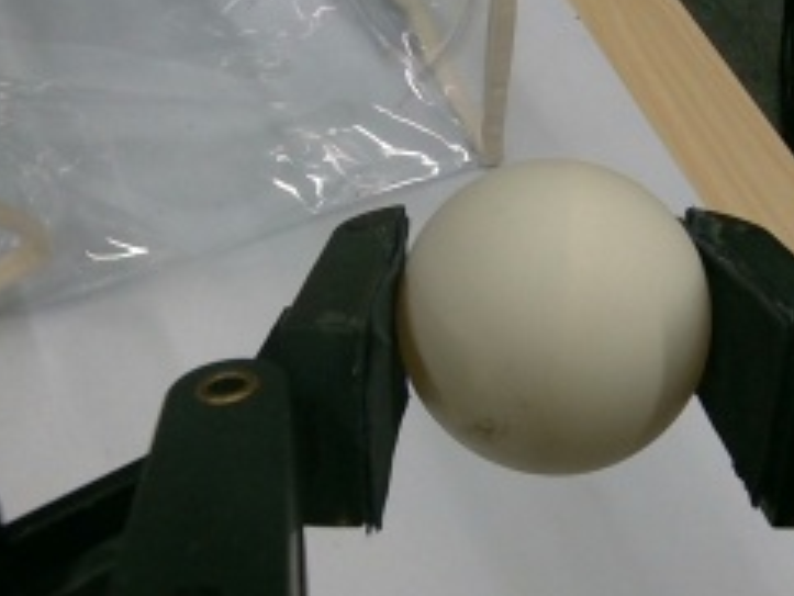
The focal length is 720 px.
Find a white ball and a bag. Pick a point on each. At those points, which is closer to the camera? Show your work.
White ball: at (551, 291), depth ~ 7.8 cm
Bag: at (146, 57), depth ~ 34.2 cm
Depths: 7.8 < 34.2
Closer: white ball
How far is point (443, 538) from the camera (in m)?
0.27
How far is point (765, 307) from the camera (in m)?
0.07
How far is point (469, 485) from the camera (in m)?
0.28
